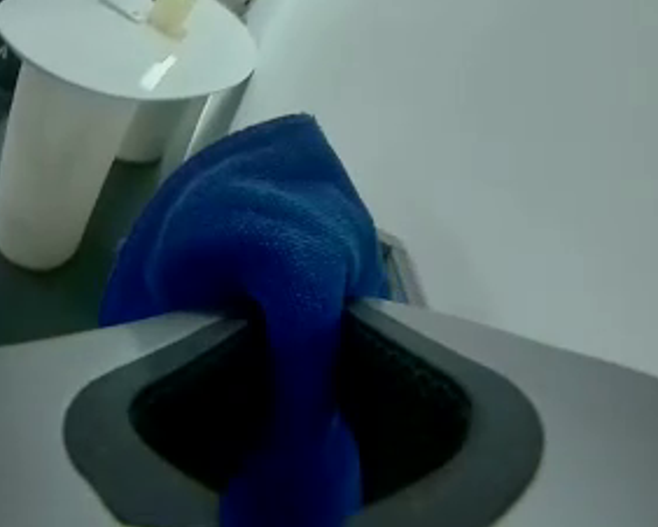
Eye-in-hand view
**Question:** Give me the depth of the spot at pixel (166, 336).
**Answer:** 85 millimeters

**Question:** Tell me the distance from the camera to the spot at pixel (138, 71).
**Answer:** 591 millimeters

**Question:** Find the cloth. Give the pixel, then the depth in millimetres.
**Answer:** (253, 222), 105 millimeters

